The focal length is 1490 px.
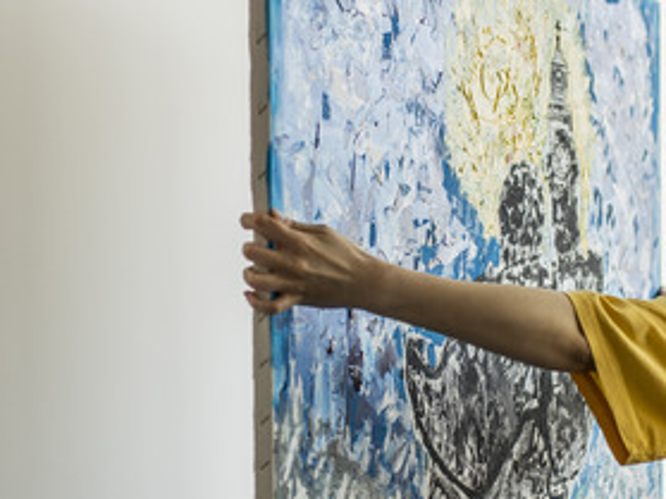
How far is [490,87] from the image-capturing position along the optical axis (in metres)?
2.07

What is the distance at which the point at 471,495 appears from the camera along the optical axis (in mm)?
1973

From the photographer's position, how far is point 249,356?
7.45 feet

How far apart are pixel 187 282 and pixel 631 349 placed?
82 cm

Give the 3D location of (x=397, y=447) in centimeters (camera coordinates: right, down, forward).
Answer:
(8, 25, 184)

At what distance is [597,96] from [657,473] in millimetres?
706

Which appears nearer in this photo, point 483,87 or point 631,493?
point 483,87

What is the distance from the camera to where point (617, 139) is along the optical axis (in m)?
2.48

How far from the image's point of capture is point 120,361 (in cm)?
195

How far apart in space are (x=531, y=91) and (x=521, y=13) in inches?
4.5

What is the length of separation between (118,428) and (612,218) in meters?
0.95

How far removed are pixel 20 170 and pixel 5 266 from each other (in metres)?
0.12

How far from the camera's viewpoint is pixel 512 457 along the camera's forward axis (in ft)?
6.75

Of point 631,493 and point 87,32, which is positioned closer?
point 87,32

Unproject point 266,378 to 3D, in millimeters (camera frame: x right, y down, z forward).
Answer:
(-72, 139, 1597)

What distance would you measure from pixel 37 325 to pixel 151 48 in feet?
1.49

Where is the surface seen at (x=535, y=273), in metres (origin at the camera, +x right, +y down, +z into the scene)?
(0.30, 0.04, 2.19)

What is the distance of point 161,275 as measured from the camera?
204 cm

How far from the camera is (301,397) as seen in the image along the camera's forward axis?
165 cm

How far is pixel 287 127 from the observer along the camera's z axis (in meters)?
1.63
